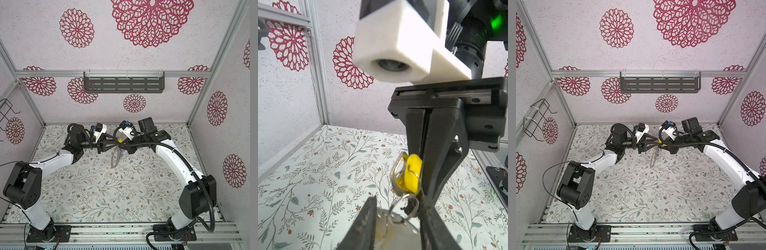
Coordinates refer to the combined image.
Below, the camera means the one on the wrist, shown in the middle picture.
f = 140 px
1. To line the tool tip up with the green lamp near (496, 20), do you move up or down in the image?
up
2. Where is the yellow key near (411, 173) relative to my fingertips, in my own frame? [cm]
1.0 right, 1.8 up, 0.8 forward
3. To get my fingers lined up with the green lamp near (496, 20), which way and how far do I move sideways? [cm]
11.0 right
4. What forward distance along the approach axis separates the fingertips from the green lamp near (496, 20)? [cm]
11.9
